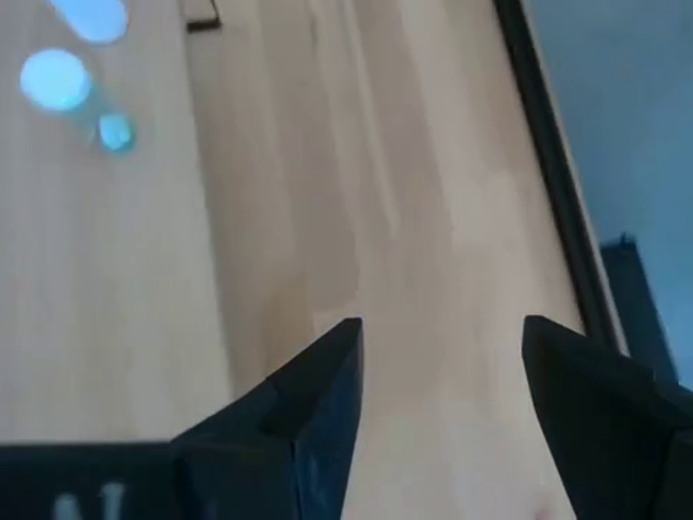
Please report the left/right offset of the small white-capped medicine bottle at (59, 87) from the gripper. Give it in m. Answer: left 0.165
What distance is the small white-capped medicine bottle at (59, 87) from the camera at? Give it in m. Answer: 0.210
